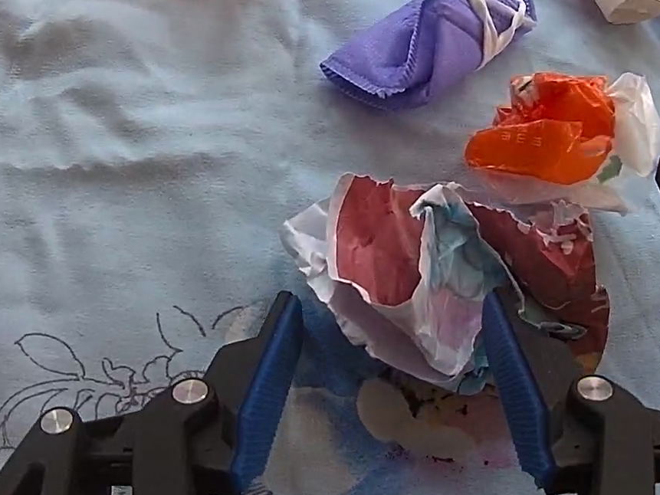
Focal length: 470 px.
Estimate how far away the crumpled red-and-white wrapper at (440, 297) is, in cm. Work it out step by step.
True size ≈ 4.9 cm
Edges: (423, 380), (463, 195)
Size in pixels = sqrt((463 - 423)^2 + (380 - 195)^2) = 189 px
Distance = focal length * true size / size in pixels = 470 * 4.9 / 189 = 12.2 cm
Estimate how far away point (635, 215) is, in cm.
17.9
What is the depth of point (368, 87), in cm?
14.6
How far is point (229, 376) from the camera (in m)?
0.08
